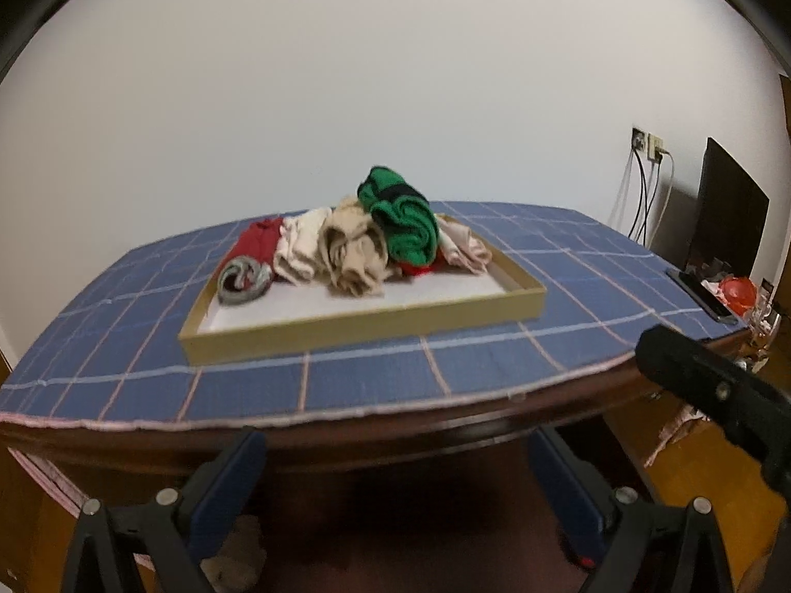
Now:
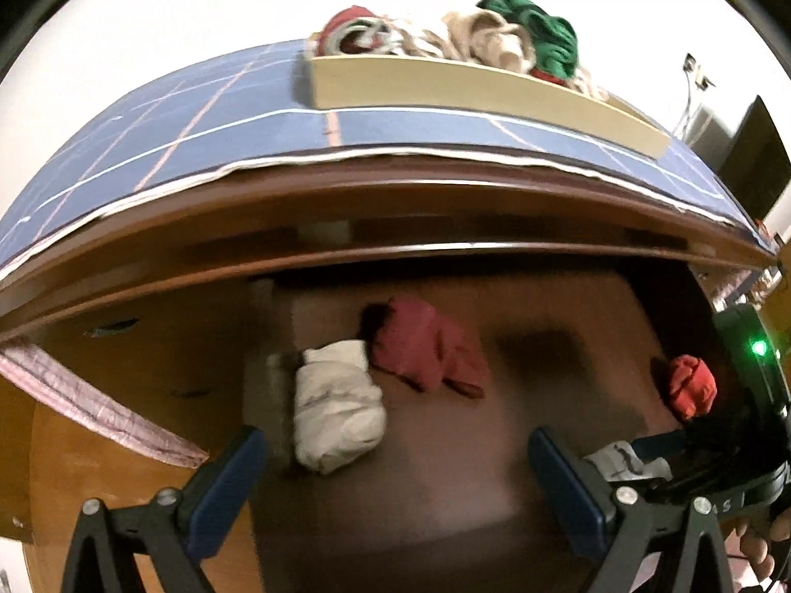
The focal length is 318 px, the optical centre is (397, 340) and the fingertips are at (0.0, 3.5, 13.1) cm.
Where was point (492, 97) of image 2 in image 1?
[316, 339]
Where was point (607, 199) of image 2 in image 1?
[377, 437]
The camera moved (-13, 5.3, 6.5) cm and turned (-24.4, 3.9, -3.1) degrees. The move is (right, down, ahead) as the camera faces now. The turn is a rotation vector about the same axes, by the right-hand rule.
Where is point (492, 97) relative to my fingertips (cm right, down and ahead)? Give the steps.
Match in image 1: (316, 339)
Lens distortion: too large to triangulate
Depth ≈ 14.2 cm
Right of the camera ≈ 5.6 cm
Down from the camera ≈ -14.5 cm
From the fingertips = (right, down, depth) - fingertips = (5.6, -14.5, 14.2) - (0.0, 3.5, 13.1) = (5.6, -18.0, 1.1) cm
If I closed now, would that point be between the fingertips? no
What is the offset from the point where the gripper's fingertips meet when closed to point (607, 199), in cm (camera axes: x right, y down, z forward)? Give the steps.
Match in image 1: (377, 437)
Lens distortion: too large to triangulate
Depth ≈ 13.0 cm
Right of the camera ≈ 11.2 cm
Down from the camera ≈ -7.5 cm
From the fingertips = (right, down, depth) - fingertips = (11.2, -7.5, 13.0) - (0.0, 3.5, 13.1) = (11.2, -11.0, -0.1) cm
If I closed now, would that point be between the fingertips? no
